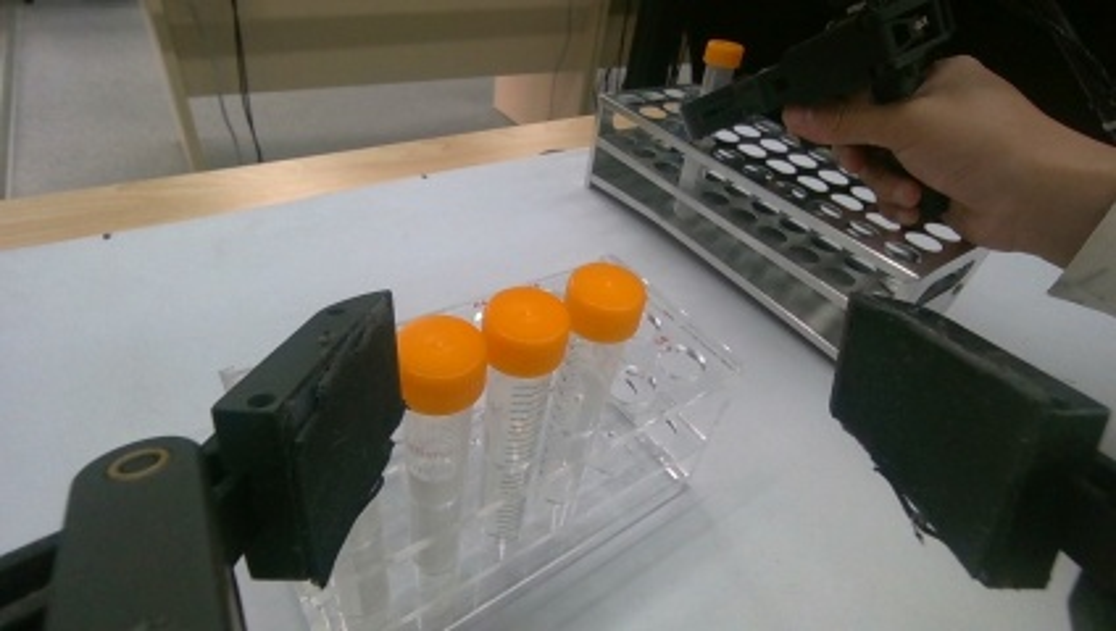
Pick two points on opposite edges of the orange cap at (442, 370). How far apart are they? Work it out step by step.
True span ≈ 2.2 cm
Edge pixels: (442, 316), (442, 414)
Apparent span = 414 − 316 = 98 px
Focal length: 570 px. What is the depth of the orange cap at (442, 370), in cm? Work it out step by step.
Distance from the camera = focal length × true span / apparent span = 570 × 2.2 / 98 = 12.8 cm
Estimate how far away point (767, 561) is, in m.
0.226
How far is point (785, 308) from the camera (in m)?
0.334
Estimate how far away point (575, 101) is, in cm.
181.6
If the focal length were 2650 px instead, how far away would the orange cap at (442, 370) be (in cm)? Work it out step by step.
Distance from the camera = focal length × true span / apparent span = 2650 × 2.2 / 98 = 59.5 cm
